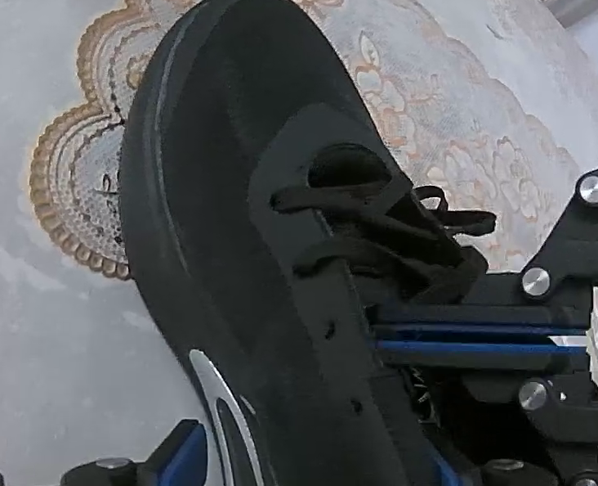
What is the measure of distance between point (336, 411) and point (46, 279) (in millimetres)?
105

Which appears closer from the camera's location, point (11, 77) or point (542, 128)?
point (11, 77)

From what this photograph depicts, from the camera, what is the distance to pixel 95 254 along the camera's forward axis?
0.207 m

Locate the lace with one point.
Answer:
(374, 224)

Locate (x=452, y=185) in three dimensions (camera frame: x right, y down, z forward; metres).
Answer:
(0.099, -0.038, 0.385)

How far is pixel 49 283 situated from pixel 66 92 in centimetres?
7.6

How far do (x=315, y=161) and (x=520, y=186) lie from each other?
0.319 m

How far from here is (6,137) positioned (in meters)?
0.195

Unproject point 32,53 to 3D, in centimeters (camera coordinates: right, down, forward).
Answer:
(-10.2, -7.4, 21.0)

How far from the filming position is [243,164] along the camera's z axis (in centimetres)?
18.9

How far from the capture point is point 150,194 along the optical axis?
7.59 inches

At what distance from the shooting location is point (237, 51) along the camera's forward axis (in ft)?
0.664

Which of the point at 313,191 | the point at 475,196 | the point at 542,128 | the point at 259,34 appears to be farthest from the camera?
the point at 542,128

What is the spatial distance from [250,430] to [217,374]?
2.3 cm

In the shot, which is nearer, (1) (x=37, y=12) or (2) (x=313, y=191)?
(2) (x=313, y=191)

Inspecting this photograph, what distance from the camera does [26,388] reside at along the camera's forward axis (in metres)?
0.176

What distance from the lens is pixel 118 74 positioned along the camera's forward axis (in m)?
0.236

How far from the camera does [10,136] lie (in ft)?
0.643
